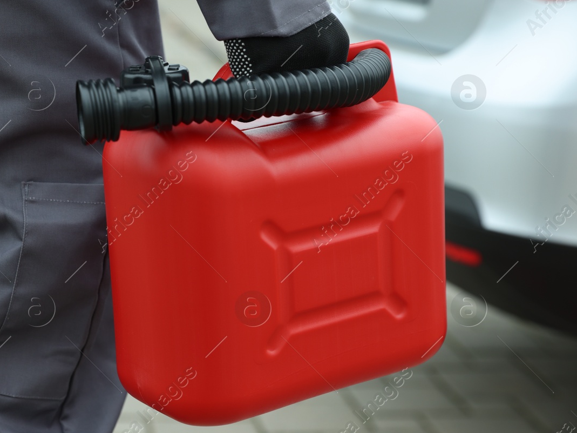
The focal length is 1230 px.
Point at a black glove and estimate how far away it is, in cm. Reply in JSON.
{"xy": [290, 49], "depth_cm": 98.3}
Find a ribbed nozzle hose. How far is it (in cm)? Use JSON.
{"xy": [224, 95], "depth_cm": 94.7}
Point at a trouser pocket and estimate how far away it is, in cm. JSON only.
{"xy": [50, 291], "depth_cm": 105.1}
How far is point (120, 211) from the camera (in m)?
0.995
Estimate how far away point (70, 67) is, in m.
1.039
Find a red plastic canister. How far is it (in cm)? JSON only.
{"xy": [275, 257], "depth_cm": 98.2}
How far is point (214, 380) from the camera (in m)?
0.992
